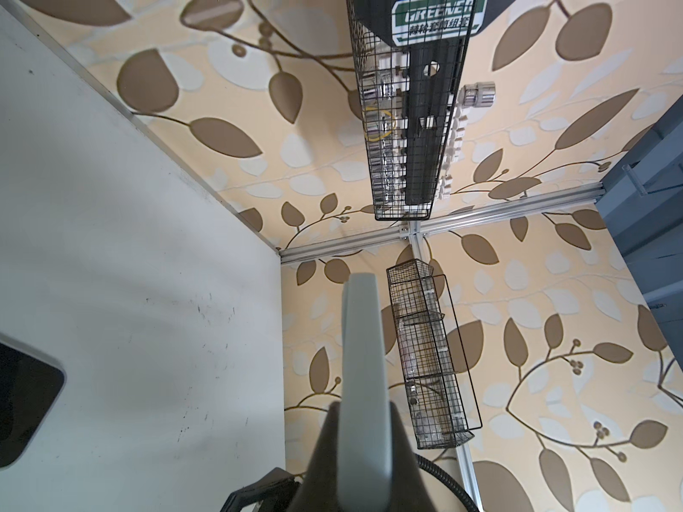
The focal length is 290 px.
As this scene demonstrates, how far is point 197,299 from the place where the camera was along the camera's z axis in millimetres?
487

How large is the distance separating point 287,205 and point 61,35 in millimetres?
416

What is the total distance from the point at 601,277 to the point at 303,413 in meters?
0.851

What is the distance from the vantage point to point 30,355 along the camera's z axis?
0.888 feet

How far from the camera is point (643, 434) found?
568mm

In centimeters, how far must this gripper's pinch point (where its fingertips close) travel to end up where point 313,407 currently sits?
74.4

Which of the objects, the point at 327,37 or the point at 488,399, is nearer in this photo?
the point at 327,37

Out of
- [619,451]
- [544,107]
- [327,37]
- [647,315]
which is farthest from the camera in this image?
[647,315]

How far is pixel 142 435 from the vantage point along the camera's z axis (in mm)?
352

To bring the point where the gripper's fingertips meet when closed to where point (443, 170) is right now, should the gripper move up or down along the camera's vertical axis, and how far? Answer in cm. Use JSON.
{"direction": "up", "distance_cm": 15.7}

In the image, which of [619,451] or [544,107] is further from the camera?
[619,451]

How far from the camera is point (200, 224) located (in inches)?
20.86

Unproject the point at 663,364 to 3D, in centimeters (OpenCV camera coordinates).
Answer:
(74.5, 23.4, 60.0)

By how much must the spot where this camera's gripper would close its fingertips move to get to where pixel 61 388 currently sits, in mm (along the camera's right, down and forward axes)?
(-258, 61, 184)

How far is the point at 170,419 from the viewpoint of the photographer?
0.393 meters

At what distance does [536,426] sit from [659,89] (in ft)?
2.258

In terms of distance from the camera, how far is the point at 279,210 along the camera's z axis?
71.4cm

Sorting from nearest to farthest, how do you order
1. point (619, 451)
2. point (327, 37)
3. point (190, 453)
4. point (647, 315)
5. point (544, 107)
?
1. point (327, 37)
2. point (190, 453)
3. point (544, 107)
4. point (619, 451)
5. point (647, 315)

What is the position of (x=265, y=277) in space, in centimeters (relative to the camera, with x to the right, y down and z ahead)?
(-19.0, 5.2, 74.2)

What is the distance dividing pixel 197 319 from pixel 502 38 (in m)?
0.609

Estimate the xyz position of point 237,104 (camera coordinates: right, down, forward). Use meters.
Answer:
(-0.158, -0.220, 0.457)

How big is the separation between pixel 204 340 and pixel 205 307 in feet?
0.165

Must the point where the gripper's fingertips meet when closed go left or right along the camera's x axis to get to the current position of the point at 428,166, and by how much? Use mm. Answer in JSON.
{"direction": "right", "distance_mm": 107}

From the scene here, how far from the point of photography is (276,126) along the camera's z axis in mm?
497

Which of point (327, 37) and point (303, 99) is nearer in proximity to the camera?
point (327, 37)

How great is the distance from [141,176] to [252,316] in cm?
33.0

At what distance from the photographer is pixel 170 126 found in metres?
0.479
